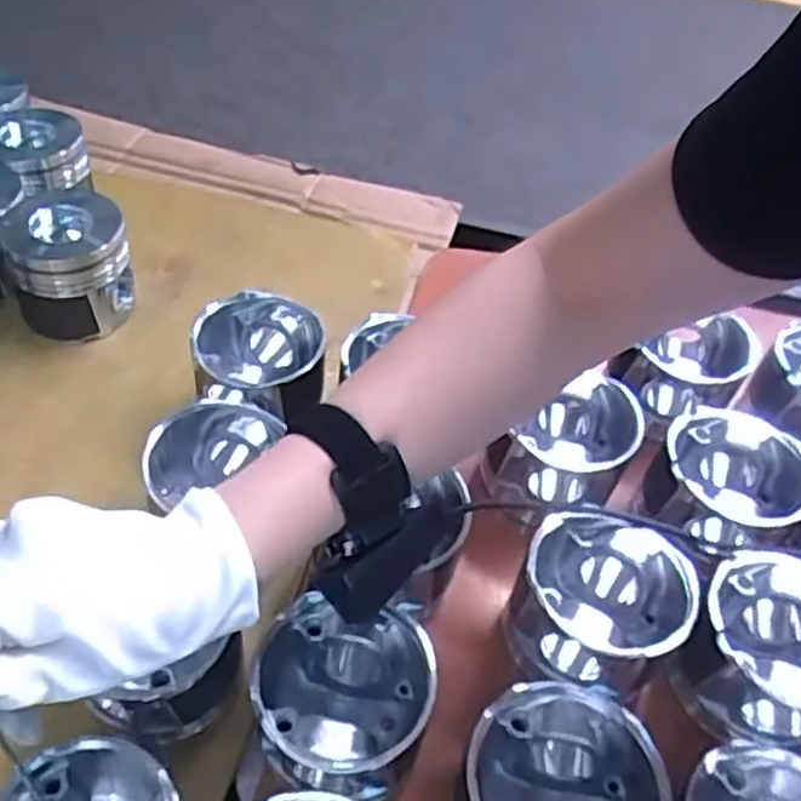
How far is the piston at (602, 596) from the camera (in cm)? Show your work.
Endpoints: (515, 582), (694, 629)
Physical size ≈ 11.0 cm
Size in the image = √((694 - 515)² + (629 - 582)²) = 185 px
Focal length ≈ 810 px
Distance = focal length × physical size / size in the image = 810 × 11.0 / 185 = 48.2 cm
